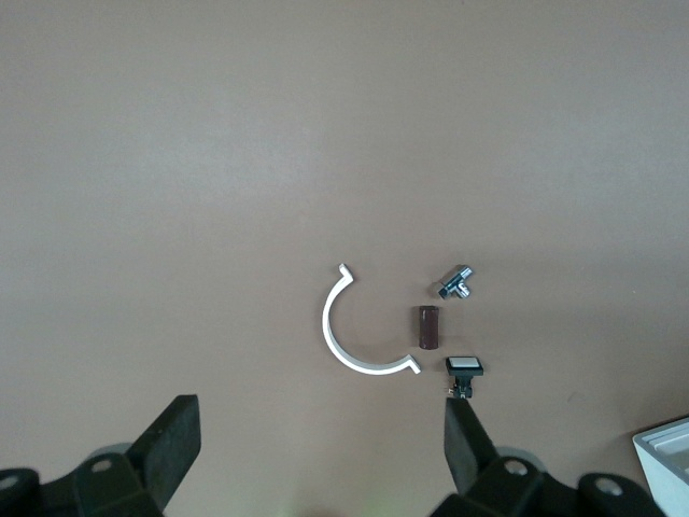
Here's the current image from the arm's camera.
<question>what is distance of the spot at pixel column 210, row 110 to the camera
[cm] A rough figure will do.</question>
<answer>60 centimetres</answer>
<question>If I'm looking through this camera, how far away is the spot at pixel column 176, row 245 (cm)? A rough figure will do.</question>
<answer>64 centimetres</answer>
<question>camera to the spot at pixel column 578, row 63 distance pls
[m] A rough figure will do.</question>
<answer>0.57 metres</answer>
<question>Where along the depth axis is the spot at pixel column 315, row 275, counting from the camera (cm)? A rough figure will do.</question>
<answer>63 centimetres</answer>
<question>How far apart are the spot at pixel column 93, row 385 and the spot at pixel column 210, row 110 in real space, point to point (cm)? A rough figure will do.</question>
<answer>48 centimetres</answer>
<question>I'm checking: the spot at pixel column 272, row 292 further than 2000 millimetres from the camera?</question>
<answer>no</answer>
